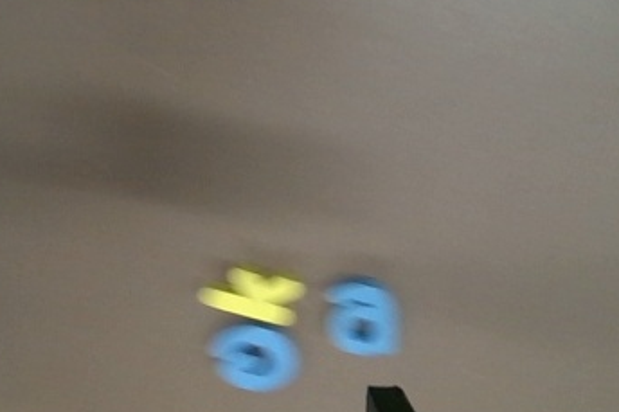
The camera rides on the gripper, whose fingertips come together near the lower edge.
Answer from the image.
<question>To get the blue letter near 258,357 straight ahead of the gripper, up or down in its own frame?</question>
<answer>down</answer>
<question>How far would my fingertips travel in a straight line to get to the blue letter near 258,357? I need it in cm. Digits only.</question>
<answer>14.1</answer>
